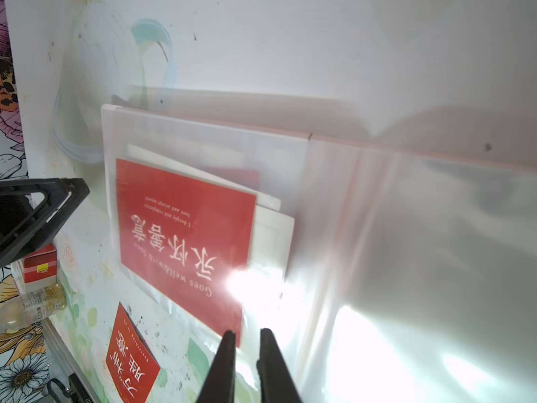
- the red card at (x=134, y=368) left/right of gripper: Left
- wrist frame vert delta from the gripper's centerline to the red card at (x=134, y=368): Down by 210 mm
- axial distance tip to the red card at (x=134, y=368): 111 mm
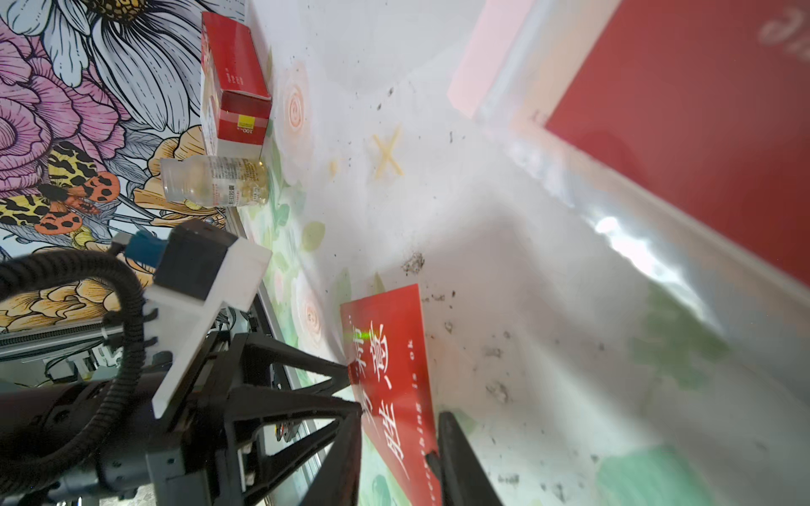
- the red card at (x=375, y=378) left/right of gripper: Left
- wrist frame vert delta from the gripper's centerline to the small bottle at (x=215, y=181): Up by 27 mm
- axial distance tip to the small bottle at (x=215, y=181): 239 mm
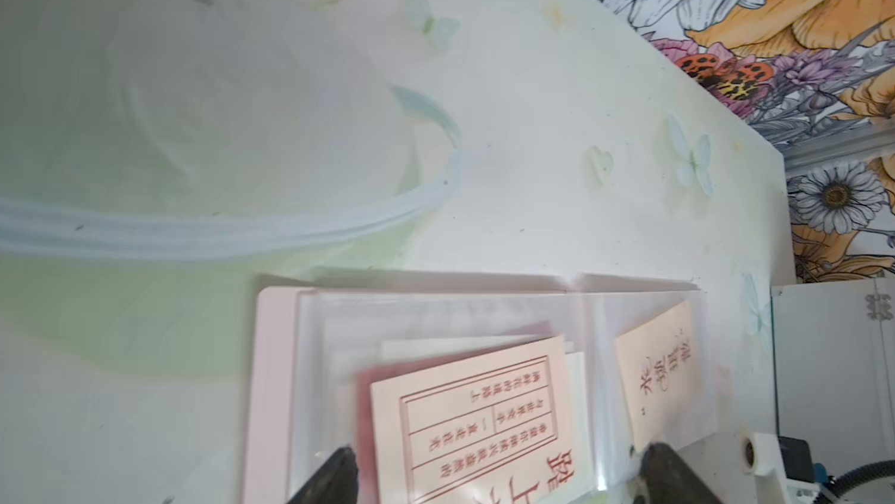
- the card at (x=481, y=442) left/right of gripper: Left
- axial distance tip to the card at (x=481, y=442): 106 mm
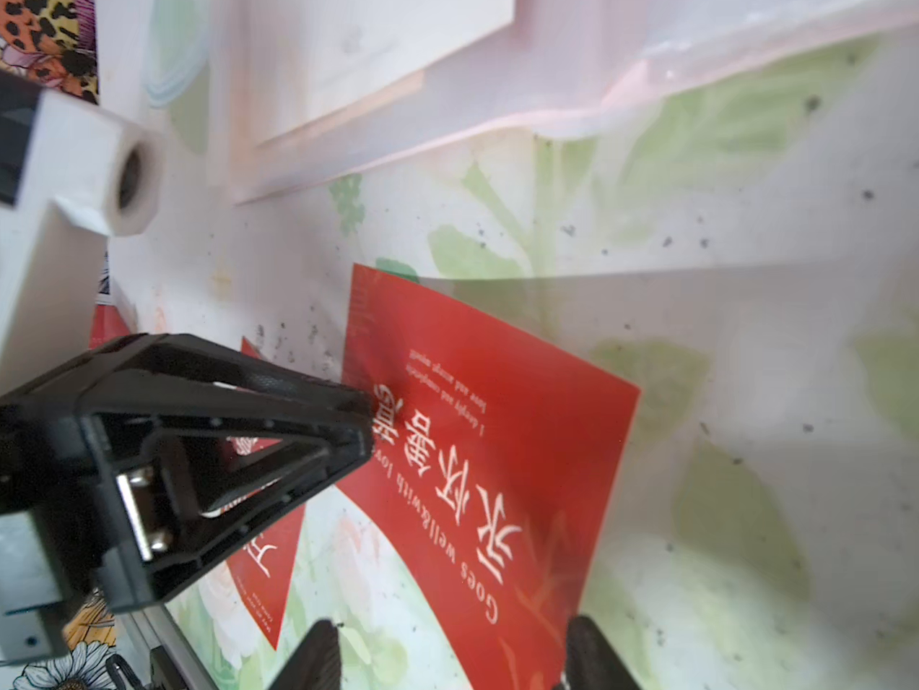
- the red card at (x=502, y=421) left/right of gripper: Right
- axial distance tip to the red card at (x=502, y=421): 63 mm
